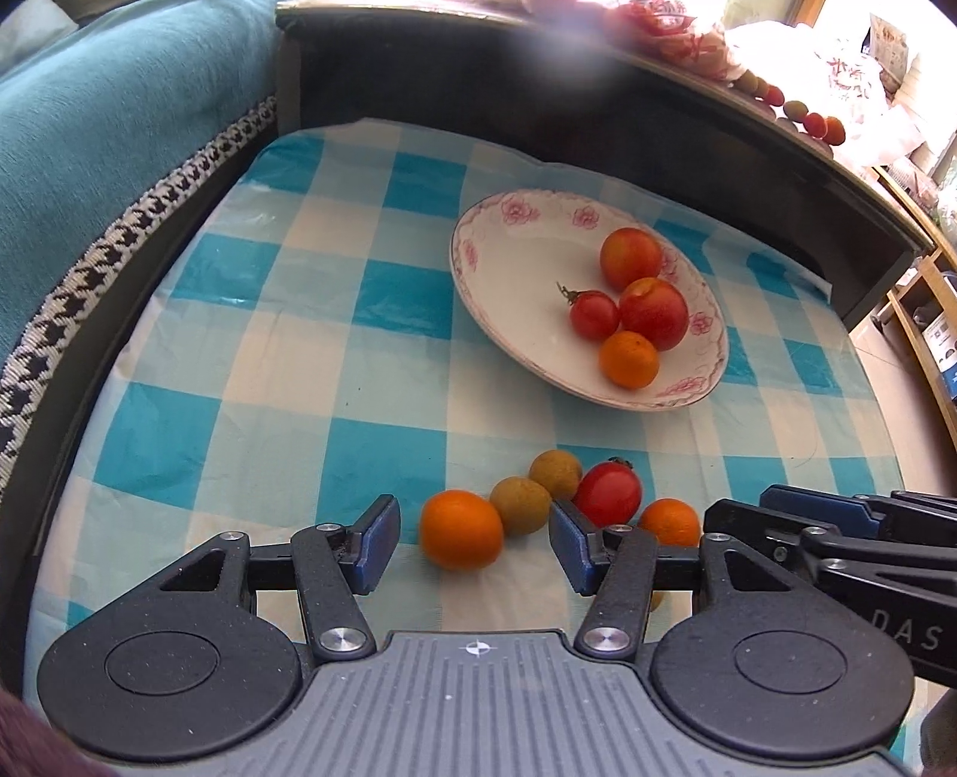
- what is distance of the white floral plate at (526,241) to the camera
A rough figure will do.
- 12 inches
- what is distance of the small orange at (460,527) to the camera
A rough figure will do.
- 7 inches
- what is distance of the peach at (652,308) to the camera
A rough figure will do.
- 9 inches
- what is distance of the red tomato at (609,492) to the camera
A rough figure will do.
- 8 inches
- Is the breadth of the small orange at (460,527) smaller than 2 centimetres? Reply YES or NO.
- NO
